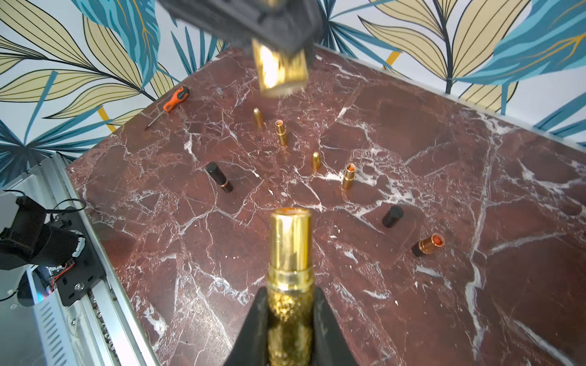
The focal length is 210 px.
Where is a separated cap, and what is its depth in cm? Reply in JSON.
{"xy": [280, 71], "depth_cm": 7.8}
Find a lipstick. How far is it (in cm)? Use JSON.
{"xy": [290, 247], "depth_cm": 7.5}
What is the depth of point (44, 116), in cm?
51.0
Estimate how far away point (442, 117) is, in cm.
43.8
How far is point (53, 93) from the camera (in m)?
0.500
